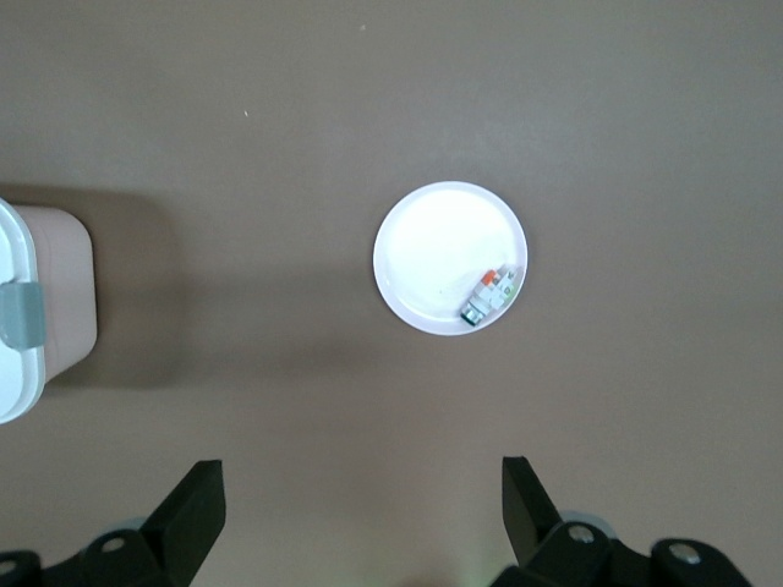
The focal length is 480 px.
Q: How far are the fingers' ends from the box at pixel (x=31, y=306)? In inches, please.
A: 17.6
